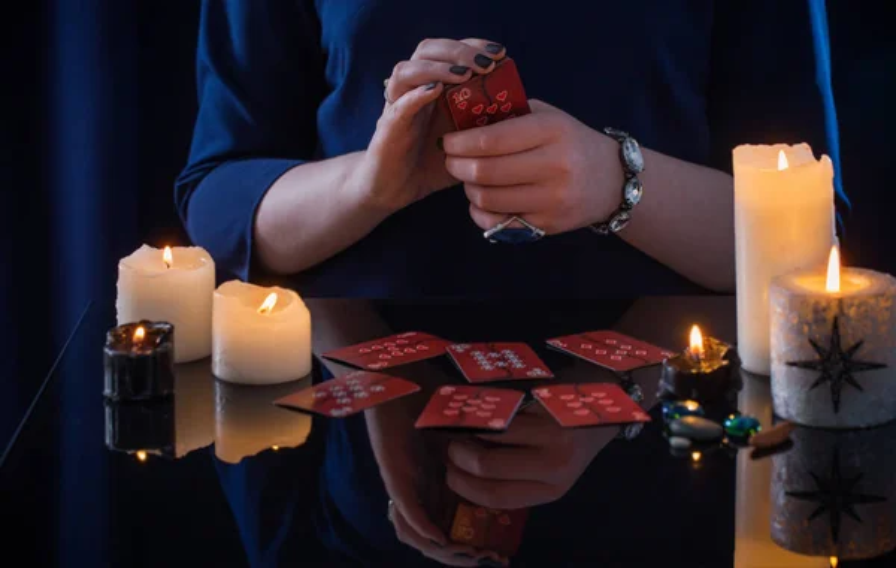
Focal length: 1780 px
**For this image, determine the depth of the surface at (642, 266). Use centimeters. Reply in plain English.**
About 165 cm from the camera.

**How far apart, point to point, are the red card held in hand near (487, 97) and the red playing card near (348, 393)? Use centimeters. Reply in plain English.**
It comes to 28 cm.

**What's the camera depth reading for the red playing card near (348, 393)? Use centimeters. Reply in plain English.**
119 cm from the camera.

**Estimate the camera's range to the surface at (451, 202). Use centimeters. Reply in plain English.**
The camera is 163 cm from the surface at (451, 202).

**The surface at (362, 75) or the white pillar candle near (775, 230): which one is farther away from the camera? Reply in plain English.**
The surface at (362, 75) is deeper.

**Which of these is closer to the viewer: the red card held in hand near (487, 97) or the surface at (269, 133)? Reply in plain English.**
The red card held in hand near (487, 97) is closest.

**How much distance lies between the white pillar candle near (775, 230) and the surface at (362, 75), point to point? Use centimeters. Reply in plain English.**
53 cm

